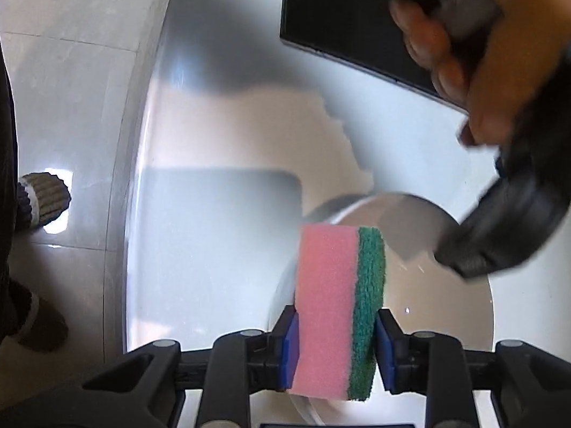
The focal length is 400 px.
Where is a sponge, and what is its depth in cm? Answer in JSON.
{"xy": [341, 262], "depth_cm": 13.4}
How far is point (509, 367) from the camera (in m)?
0.076
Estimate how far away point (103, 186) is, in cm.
93.1
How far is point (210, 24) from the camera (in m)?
0.258
